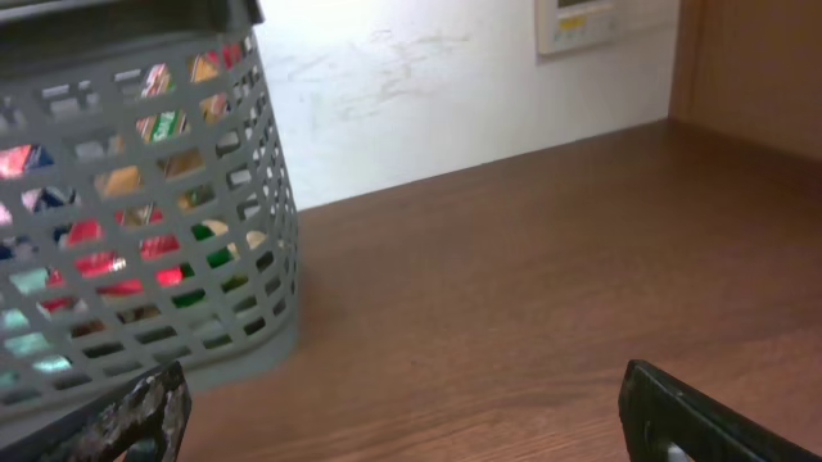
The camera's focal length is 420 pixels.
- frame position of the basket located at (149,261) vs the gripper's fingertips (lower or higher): higher
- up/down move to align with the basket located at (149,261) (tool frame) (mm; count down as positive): 55
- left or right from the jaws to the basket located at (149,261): left
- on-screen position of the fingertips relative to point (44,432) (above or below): above
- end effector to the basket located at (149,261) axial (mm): 155
